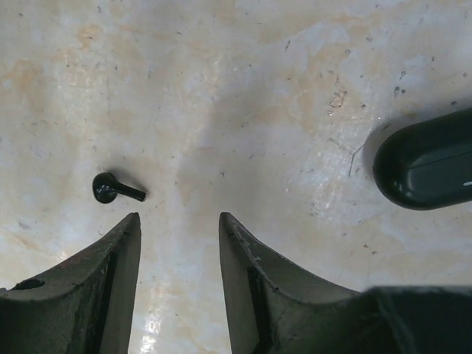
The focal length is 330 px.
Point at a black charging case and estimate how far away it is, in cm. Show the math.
Location: (444, 158)
Opposite edges: (438, 118), (457, 202)
Apparent span = sqrt((457 - 438)**2 + (202 - 118)**2) = 86 px
Actual span ~ 3.7 cm
Distance from the camera = focal length * actual span / apparent span = 330 * 3.7 / 86 = 14.2 cm
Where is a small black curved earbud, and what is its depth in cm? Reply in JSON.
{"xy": [108, 187], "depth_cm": 19.0}
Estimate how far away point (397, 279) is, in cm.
17.9
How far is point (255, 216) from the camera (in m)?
0.187
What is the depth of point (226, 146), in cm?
17.9
